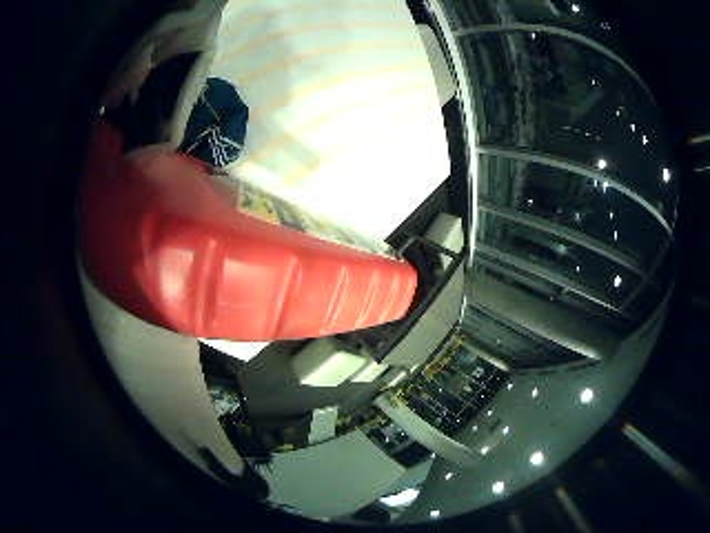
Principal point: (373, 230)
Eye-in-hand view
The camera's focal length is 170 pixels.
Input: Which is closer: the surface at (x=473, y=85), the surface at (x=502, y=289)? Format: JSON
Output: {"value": "surface at (x=473, y=85)"}
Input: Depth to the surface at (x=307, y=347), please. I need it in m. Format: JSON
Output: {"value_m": 1.16}
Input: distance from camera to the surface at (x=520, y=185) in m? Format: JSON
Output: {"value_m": 2.51}
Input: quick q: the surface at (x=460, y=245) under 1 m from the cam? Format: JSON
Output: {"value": false}
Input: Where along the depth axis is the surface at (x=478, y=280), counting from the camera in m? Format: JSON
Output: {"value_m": 2.73}
